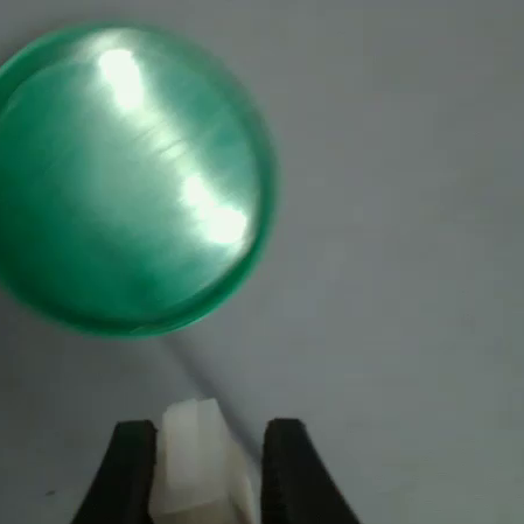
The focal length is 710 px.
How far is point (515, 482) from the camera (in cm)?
25.2
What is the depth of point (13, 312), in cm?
20.7
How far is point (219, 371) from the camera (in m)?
0.222
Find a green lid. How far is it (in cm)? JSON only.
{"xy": [114, 158], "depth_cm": 19.8}
